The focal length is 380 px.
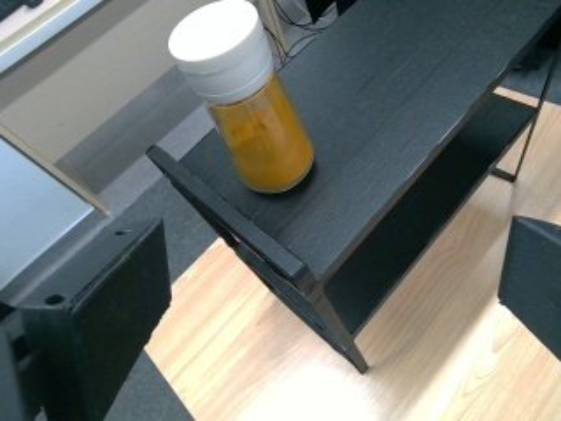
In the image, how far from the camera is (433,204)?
535 mm

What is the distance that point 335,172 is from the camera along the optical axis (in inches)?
14.32

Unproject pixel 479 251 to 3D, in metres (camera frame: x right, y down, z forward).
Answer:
(0.315, 0.065, 0.589)

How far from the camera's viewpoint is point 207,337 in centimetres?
65.3

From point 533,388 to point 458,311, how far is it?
0.127 metres

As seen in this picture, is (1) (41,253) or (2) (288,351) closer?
(2) (288,351)

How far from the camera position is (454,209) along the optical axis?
0.521 m

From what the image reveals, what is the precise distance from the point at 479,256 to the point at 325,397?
12.55 inches

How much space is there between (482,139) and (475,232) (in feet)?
0.492

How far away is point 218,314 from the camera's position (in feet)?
2.199

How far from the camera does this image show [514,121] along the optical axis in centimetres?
57.2

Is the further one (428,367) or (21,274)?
(21,274)

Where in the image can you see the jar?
(249, 100)

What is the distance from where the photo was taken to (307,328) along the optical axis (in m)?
0.613

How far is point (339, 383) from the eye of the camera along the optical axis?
1.808ft

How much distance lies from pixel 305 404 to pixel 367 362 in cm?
10.8

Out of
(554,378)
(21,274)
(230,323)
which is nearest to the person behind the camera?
(554,378)

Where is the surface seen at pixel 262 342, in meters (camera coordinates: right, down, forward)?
(-0.029, 0.216, 0.620)
